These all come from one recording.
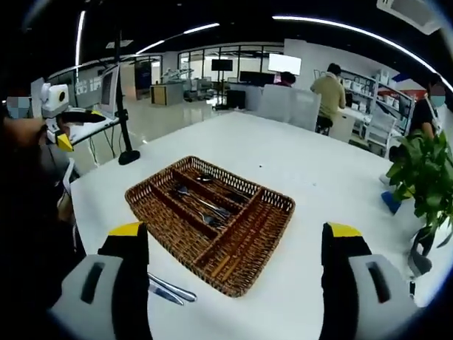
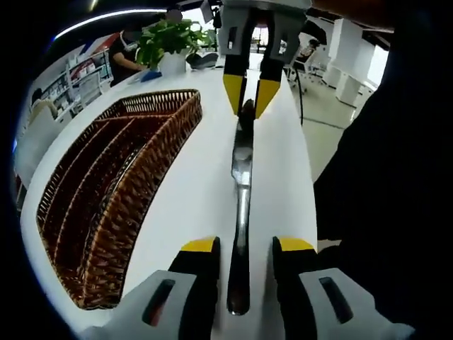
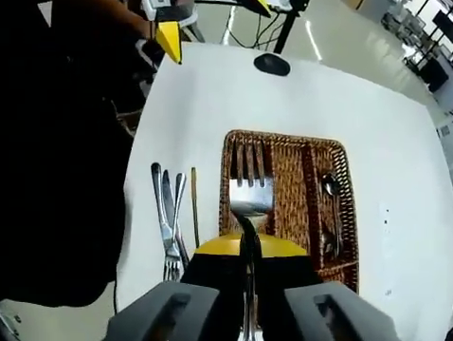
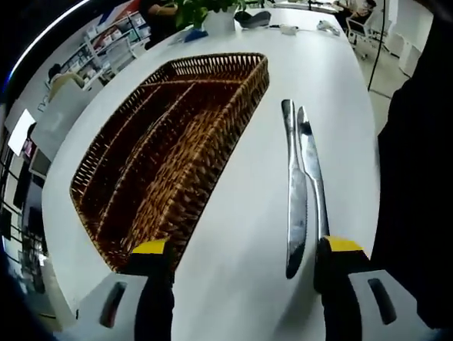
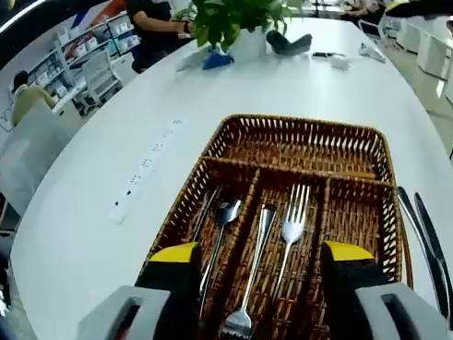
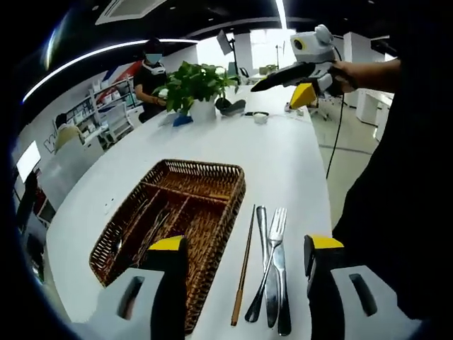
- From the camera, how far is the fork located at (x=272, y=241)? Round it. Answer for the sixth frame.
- 0.2 meters
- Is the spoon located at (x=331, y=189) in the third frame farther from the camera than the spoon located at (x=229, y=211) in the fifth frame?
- yes
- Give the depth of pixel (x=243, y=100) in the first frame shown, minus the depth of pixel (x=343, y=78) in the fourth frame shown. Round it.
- 4.1 meters
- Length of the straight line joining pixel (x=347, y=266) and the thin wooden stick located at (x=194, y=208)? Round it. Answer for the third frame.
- 0.3 meters
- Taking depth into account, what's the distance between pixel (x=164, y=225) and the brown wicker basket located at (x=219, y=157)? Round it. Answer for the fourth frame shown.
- 0.1 meters
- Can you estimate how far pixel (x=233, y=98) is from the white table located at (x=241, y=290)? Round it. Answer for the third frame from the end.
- 0.2 meters
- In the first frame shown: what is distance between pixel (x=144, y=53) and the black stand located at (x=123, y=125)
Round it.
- 6.5 meters
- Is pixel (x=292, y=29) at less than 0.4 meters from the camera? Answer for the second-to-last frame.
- no
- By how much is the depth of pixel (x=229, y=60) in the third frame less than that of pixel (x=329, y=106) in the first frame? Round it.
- 1.2 meters
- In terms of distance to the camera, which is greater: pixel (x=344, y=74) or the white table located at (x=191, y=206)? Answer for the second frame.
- pixel (x=344, y=74)
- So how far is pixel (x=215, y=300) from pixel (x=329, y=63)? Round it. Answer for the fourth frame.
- 0.5 meters
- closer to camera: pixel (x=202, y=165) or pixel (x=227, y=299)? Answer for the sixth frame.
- pixel (x=227, y=299)
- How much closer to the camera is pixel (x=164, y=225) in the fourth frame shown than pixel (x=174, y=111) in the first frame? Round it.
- 4.0 meters
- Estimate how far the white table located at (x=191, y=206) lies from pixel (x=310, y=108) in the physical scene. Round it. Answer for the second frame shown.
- 2.4 meters
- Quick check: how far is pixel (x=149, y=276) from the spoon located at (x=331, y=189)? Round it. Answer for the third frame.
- 0.4 meters
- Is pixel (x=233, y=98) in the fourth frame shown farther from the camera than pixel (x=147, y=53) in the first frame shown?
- no
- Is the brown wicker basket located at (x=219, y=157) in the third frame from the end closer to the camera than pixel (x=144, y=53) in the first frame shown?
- yes
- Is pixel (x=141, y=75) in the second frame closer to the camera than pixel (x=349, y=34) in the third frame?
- yes
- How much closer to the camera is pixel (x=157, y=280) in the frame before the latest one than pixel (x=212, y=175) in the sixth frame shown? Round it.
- 0.3 meters
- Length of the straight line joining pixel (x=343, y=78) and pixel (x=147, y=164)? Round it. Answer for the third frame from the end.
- 0.4 meters
